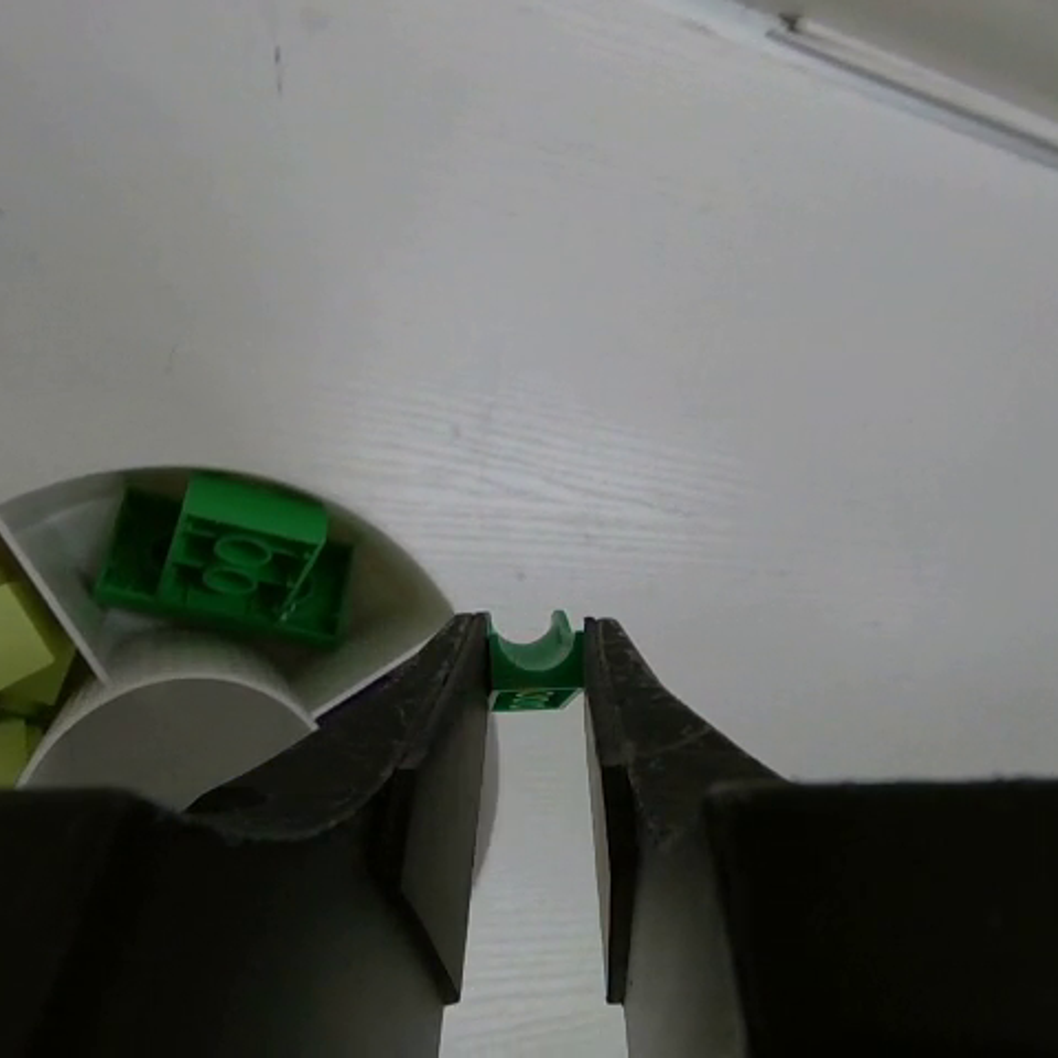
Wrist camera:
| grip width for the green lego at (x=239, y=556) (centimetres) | 6.1 |
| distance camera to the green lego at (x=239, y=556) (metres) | 0.205 |
